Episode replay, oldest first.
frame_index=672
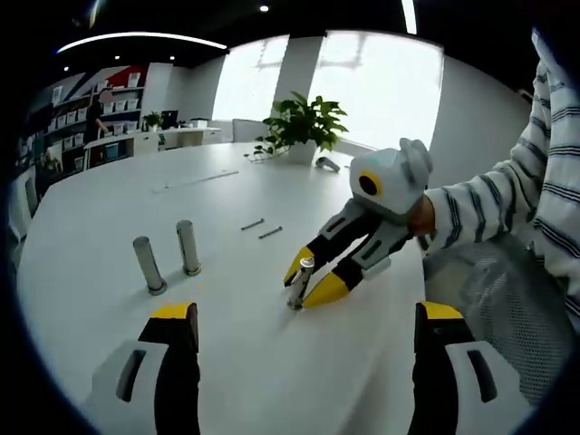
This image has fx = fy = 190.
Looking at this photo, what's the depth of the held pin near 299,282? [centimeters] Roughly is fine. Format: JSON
{"answer_cm": 18}
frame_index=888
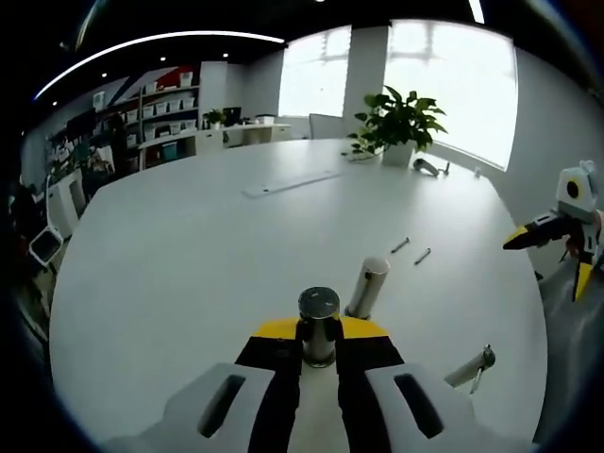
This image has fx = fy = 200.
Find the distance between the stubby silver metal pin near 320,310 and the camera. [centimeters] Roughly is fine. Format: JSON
{"answer_cm": 9}
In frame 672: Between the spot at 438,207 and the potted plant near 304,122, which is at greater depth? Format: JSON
{"answer": "potted plant near 304,122"}
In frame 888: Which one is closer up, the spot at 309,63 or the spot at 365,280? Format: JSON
{"answer": "spot at 365,280"}
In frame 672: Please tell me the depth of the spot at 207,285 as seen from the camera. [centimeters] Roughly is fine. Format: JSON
{"answer_cm": 19}
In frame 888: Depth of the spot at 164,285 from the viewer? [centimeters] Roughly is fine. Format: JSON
{"answer_cm": 17}
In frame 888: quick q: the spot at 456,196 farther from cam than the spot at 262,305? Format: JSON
{"answer": true}
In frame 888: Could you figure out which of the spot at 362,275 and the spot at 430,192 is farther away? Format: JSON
{"answer": "spot at 430,192"}
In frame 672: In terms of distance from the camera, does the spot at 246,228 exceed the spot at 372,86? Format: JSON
{"answer": false}
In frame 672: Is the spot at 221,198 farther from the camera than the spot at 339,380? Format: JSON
{"answer": true}
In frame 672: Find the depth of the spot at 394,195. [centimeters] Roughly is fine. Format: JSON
{"answer_cm": 16}
